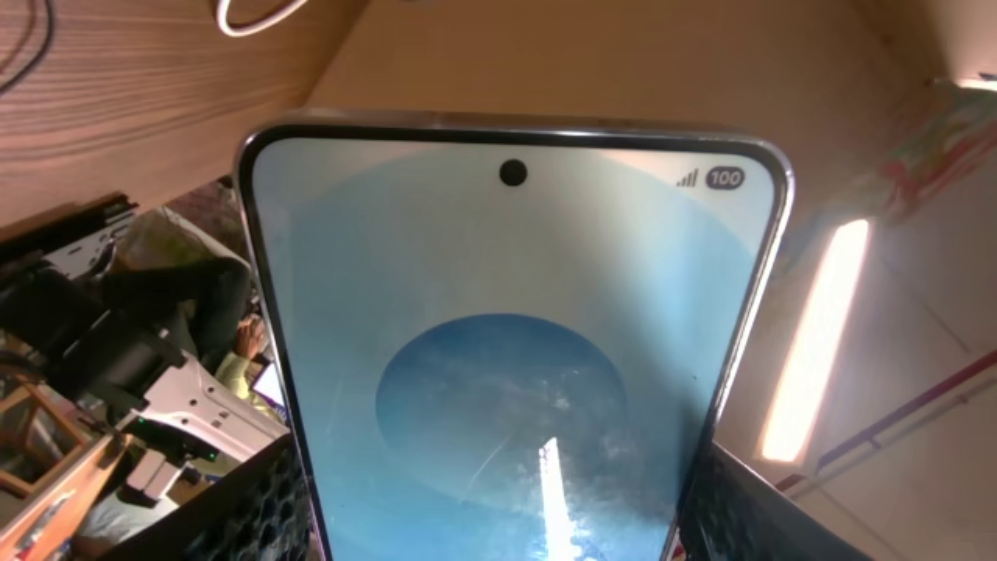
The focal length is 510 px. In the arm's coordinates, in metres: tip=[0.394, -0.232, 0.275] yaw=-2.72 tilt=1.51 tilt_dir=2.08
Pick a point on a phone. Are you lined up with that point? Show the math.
Phone: pixel (514, 271)
Spot straight below the gripper: (494, 460)
Offset right in the image ≈ 0.034 m
Offset up in the image ≈ 0.009 m
Image right, in the arm's axes = (cos(yaw), sin(yaw)) = (cos(-2.72), sin(-2.72)) = (-0.912, -0.409)
Image up, in the arm's axes = (-sin(yaw), cos(yaw)) = (0.409, -0.912)
Move = offset right * image right + offset up * image up = 0.034 * (-0.912, -0.409) + 0.009 * (0.409, -0.912) = (-0.027, -0.022) m
Target = tip + move = (0.394, -0.232) + (-0.027, -0.022) = (0.367, -0.254) m
Distance to move = sqrt((-0.027)^2 + (-0.022)^2) = 0.035 m
Lined up (within 0.02 m)? 0.035 >= 0.02, so no
